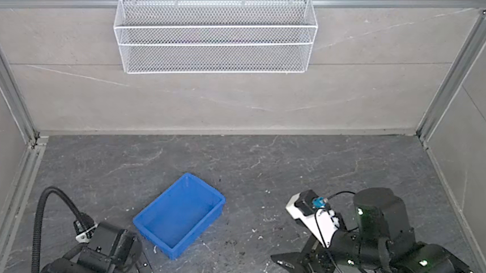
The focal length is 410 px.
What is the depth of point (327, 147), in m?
1.204
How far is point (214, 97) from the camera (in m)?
1.178
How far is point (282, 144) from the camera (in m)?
1.217
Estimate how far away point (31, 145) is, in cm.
126.6
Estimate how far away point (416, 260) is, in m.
0.553
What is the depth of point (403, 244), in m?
0.587
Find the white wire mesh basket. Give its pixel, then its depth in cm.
(149, 42), 95.9 cm
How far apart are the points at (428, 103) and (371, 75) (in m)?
0.222
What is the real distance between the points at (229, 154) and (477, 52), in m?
0.681
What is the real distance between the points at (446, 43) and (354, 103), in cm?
26.6
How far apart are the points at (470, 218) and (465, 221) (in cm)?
1.3
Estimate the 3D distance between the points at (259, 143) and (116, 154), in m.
0.419
